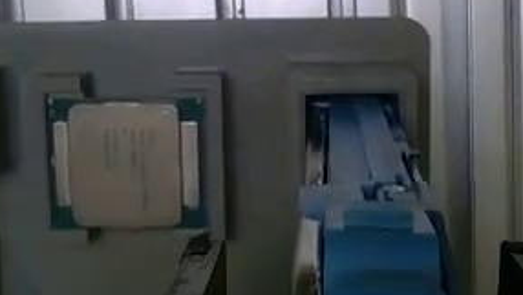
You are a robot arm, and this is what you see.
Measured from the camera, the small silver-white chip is 237 mm away.
